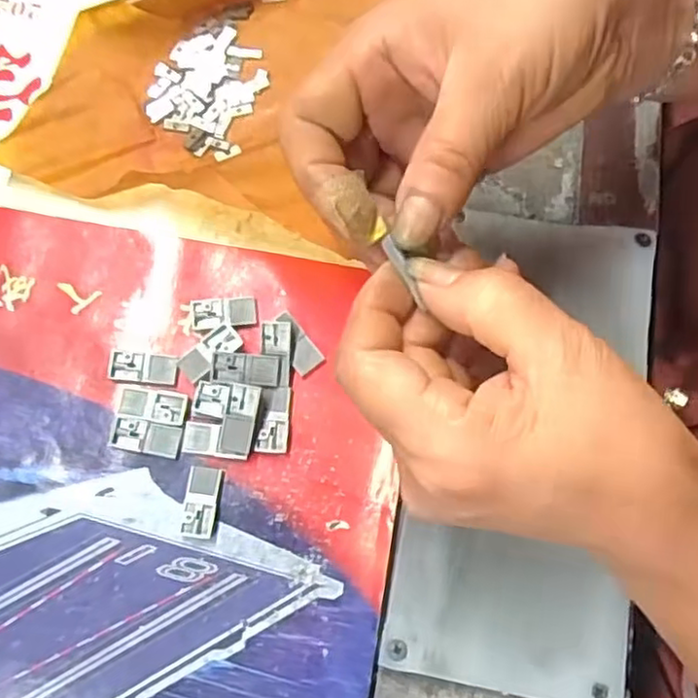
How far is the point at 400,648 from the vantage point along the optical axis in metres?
0.258

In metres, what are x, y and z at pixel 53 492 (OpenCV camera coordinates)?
(-0.122, 0.059, 0.276)

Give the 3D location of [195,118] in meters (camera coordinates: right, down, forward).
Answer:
(-0.073, -0.110, 0.321)

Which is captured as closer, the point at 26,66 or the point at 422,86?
the point at 422,86

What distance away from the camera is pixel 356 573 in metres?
0.269

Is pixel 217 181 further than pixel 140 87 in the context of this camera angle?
No

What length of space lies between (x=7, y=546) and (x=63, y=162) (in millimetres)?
169

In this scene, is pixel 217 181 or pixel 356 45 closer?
pixel 356 45

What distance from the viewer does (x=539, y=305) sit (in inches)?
7.53

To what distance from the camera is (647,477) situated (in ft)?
0.588

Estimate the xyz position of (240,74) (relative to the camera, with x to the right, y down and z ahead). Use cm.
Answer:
(-5.3, -13.4, 32.8)

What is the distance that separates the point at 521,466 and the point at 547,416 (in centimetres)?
1.6

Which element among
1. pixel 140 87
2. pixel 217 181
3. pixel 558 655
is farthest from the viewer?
pixel 140 87

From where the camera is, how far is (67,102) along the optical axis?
31.9 centimetres

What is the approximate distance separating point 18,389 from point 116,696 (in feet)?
0.429

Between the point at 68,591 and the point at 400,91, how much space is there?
0.745 feet

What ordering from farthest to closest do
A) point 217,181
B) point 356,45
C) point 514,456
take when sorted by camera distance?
point 217,181
point 356,45
point 514,456

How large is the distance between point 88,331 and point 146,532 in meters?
0.091

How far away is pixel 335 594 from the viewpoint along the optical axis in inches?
10.54

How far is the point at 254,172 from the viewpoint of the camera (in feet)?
0.946

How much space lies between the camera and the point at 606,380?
7.33 inches

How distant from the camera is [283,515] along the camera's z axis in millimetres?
276

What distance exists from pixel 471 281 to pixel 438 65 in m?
0.071
